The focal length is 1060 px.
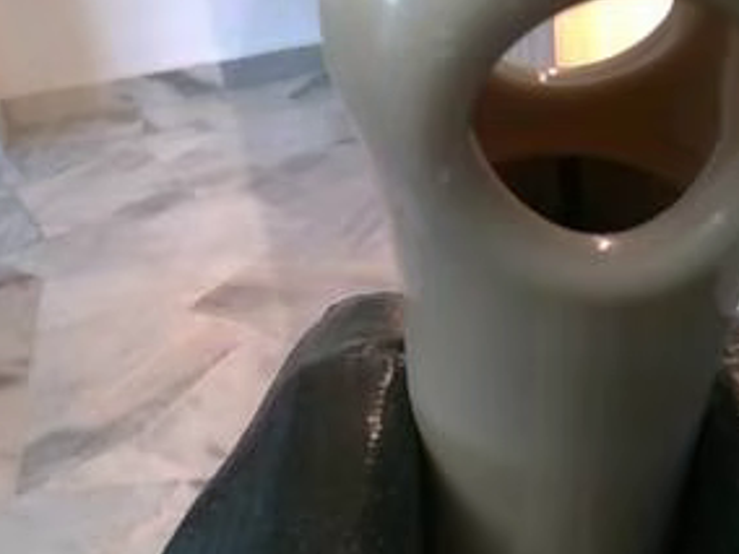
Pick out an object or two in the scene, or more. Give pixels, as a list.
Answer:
- broom (581, 237)

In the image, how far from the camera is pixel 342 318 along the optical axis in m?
0.101

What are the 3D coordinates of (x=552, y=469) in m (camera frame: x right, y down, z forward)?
(0.012, 0.012, 0.068)

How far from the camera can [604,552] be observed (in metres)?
0.073

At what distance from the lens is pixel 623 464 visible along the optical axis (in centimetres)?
6.7

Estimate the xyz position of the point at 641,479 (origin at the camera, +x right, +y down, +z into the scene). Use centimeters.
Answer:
(1.8, 1.3, 6.9)

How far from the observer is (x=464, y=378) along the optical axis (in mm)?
67

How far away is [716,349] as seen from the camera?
6.5 cm

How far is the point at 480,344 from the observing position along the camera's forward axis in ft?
0.212

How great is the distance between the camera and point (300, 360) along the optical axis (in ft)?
0.322

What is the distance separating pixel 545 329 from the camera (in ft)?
0.200
